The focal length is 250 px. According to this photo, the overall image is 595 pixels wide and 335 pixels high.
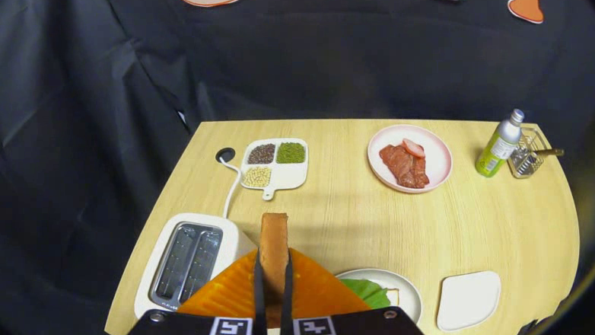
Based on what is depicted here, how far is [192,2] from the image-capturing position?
0.560m

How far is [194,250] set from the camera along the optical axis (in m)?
0.317

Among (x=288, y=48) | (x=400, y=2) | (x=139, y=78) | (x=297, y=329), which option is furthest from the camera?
(x=139, y=78)

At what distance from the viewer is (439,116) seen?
28.44 inches

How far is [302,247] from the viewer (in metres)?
0.469

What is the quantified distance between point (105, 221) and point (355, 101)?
1.018 meters

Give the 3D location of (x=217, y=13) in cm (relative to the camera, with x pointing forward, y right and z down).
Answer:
(59.5, -23.4, -53.8)

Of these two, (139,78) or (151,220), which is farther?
(139,78)

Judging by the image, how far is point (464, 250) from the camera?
40.1 centimetres

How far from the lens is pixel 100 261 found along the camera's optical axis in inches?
24.92

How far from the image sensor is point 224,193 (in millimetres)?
586

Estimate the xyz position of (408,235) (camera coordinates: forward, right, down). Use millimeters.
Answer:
(455, 226, 160)

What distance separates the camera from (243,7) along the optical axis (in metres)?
0.564

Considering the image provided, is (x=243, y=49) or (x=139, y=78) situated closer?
(x=243, y=49)

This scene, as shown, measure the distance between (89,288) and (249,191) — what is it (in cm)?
76.0

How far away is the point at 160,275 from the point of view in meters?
0.281

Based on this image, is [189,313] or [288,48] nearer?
[189,313]

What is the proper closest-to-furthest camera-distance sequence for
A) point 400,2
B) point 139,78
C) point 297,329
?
point 297,329 < point 400,2 < point 139,78

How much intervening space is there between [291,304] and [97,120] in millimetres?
971

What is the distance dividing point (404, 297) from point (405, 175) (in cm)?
29.6

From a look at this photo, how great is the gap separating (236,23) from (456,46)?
2.139ft

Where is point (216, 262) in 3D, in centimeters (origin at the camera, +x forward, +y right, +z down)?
(29.4, -10.3, 14.5)

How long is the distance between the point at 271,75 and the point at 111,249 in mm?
948
